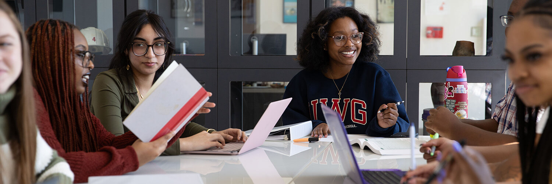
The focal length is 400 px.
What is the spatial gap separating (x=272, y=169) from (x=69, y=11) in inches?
102

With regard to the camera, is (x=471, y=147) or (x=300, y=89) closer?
(x=471, y=147)

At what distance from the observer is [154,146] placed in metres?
1.10

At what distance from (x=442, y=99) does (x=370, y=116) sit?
1.02 metres

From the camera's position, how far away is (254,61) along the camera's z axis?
114 inches

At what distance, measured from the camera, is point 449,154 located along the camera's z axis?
509mm

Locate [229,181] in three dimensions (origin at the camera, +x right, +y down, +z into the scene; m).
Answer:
(-0.12, 0.23, 1.01)

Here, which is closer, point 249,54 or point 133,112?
point 133,112

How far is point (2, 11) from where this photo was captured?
0.71 m

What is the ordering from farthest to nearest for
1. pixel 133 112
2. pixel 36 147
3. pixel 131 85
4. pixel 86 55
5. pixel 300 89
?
pixel 300 89, pixel 131 85, pixel 86 55, pixel 133 112, pixel 36 147

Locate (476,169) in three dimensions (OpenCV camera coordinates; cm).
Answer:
(24, 9, 47)

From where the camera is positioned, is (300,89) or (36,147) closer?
(36,147)

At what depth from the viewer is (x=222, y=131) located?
162 cm

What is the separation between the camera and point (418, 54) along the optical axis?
2.75 m

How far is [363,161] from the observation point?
1253 mm

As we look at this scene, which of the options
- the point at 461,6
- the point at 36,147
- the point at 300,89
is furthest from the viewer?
the point at 461,6

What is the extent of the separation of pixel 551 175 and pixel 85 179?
3.19ft

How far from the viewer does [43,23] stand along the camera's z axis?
41.6 inches

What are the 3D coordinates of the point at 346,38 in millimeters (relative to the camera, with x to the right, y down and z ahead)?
(376, -285, 2129)

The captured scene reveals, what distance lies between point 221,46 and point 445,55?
1578mm

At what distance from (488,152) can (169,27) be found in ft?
8.10

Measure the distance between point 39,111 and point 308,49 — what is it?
5.30 feet

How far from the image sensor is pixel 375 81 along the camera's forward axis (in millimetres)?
2090
